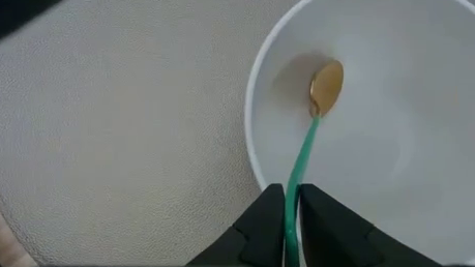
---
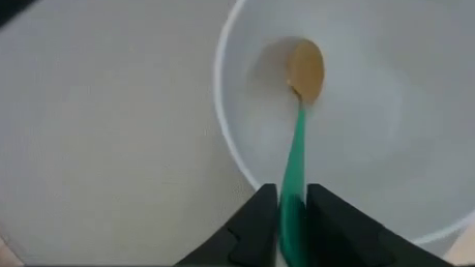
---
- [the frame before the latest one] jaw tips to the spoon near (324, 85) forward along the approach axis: 12.4 cm
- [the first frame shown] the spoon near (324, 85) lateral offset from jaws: 3.0 cm to the right
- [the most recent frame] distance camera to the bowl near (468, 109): 18.9 cm
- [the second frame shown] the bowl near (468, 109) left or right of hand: Right
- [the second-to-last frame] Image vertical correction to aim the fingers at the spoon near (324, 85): Up
